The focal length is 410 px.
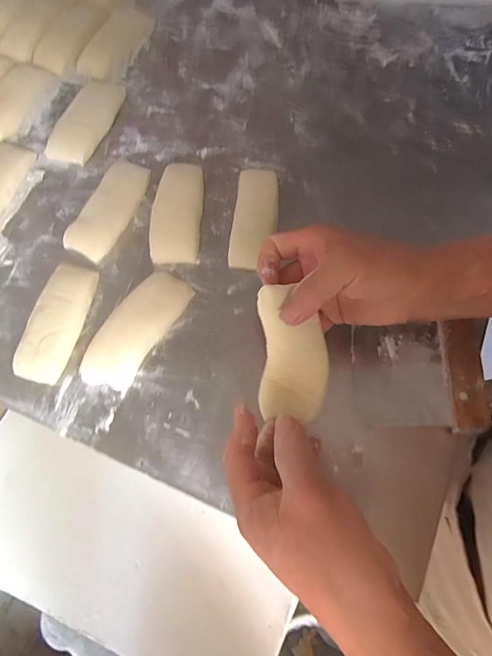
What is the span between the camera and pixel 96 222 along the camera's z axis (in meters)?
0.42

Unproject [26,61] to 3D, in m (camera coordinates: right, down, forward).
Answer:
(-0.280, -0.340, 0.527)

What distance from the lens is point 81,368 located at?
37.9 centimetres

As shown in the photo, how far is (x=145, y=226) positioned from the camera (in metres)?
0.44

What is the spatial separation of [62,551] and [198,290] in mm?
791

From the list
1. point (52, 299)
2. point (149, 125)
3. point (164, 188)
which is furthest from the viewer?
point (149, 125)

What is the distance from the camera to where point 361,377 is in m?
0.38

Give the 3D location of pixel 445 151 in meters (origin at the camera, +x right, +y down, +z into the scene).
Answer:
(0.226, -0.200, 0.470)

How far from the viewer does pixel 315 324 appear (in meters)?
0.33

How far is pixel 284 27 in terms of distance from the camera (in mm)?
544

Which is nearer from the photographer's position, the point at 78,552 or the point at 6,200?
the point at 6,200

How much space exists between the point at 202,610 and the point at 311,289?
2.756 feet

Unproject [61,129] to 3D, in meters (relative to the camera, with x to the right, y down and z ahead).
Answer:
(-0.210, -0.226, 0.472)

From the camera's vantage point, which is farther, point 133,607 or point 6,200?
point 133,607

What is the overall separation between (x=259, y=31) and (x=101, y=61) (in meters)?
0.21

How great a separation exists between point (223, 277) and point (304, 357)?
0.14 metres

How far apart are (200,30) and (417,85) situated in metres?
0.29

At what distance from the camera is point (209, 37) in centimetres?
54.7

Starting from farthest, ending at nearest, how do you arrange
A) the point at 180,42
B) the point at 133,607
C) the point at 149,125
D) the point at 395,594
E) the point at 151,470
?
the point at 133,607 > the point at 180,42 > the point at 149,125 > the point at 151,470 > the point at 395,594

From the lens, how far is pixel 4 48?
0.53 m

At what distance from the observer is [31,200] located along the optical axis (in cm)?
45.3

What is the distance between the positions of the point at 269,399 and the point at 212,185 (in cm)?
25.3
